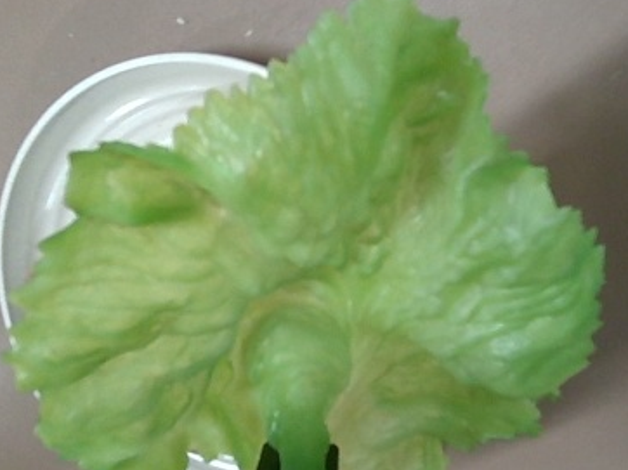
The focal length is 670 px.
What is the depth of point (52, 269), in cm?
16.2
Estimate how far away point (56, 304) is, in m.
0.162
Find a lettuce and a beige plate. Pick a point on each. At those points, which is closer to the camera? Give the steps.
Lettuce: pixel (309, 271), depth ≈ 16.3 cm
Beige plate: pixel (23, 203), depth ≈ 28.8 cm
Depths: 16.3 < 28.8
Closer to the camera: lettuce
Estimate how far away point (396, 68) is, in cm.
15.0
